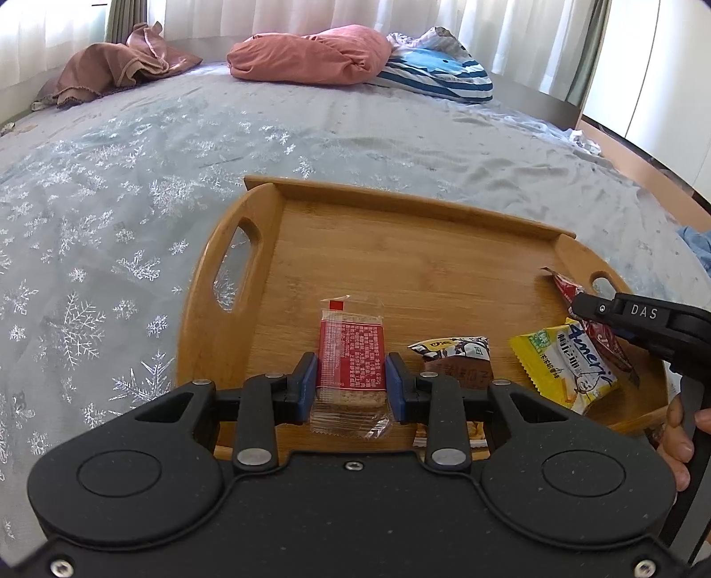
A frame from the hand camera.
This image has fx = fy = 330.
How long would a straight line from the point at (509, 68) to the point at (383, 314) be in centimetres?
166.0
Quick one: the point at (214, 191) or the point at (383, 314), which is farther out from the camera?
point at (214, 191)
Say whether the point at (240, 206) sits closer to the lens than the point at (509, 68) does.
yes
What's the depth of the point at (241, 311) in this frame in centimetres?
18.5
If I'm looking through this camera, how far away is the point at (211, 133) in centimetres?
43.0
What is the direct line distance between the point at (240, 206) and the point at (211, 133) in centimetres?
29.4
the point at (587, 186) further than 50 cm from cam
yes
